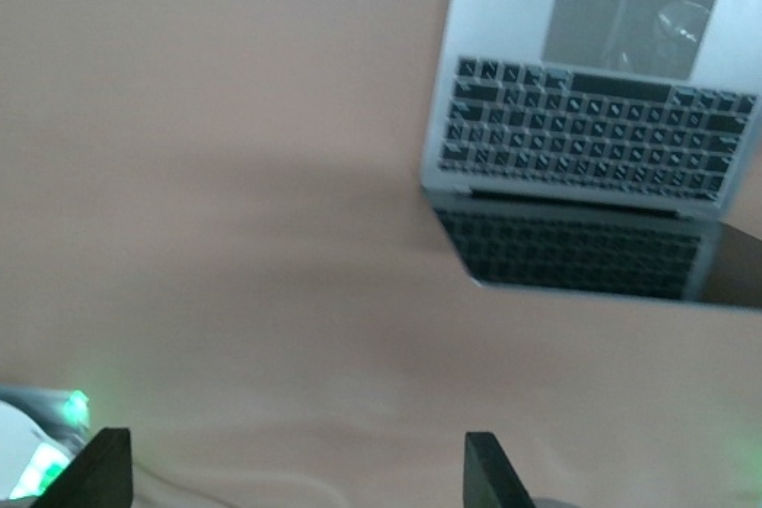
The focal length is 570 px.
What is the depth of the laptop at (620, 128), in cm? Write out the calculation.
Actual size ~ 30.5 cm
Edges: (432, 100), (754, 148)
Size in the image = sqrt((754 - 432)**2 + (148 - 100)**2) = 326 px
Depth = focal length * actual size / size in the image = 570 * 30.5 / 326 = 53.3 cm
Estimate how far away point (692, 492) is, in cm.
68.1
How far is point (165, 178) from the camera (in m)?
0.52
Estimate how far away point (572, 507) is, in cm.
68.4
